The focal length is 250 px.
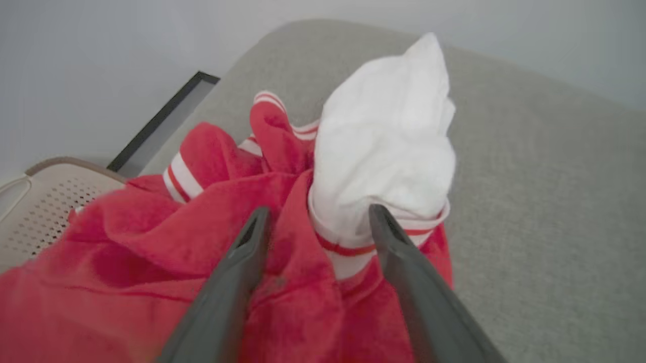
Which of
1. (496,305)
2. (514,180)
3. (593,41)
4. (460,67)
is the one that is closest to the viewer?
(496,305)

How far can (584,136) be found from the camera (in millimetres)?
184

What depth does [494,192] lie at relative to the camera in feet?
0.524

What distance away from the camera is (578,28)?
28.3 centimetres

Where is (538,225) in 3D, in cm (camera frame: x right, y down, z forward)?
(13.3, 3.2, 14.8)

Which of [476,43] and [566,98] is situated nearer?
[566,98]

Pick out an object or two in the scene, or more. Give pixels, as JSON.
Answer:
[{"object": "beige perforated basket", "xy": [45, 201]}, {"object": "dark-framed strip", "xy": [161, 118]}, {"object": "white sleeve", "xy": [388, 131]}, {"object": "red cloth", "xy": [151, 237]}]

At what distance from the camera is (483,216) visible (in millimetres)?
152

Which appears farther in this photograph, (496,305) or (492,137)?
(492,137)

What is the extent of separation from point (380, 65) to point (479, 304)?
14.7 cm

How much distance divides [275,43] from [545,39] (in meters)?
0.347

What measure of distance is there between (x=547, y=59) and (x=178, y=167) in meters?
0.458

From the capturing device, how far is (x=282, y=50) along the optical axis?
257 millimetres

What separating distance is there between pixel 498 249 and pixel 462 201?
0.110 feet

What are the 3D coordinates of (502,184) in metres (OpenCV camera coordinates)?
(0.120, 0.007, 0.163)

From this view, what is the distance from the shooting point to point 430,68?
0.147 m

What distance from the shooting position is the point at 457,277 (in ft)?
0.443

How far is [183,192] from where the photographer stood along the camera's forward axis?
0.433 ft
